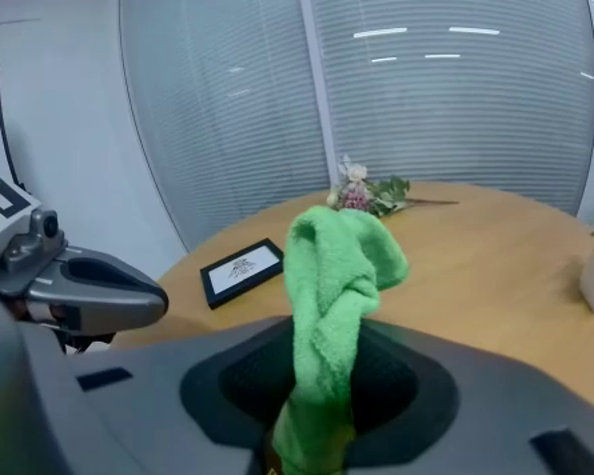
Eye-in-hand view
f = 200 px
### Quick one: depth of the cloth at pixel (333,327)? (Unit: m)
It's roughly 0.083 m from the lens.

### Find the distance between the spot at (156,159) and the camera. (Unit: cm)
Maybe 101.5 cm.

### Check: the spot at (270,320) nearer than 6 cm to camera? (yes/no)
No

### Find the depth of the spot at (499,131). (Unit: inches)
16.0 in from the camera.

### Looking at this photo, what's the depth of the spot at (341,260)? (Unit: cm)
Close to 9.3 cm.

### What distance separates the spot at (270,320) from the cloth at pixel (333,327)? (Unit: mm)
I get 34 mm.

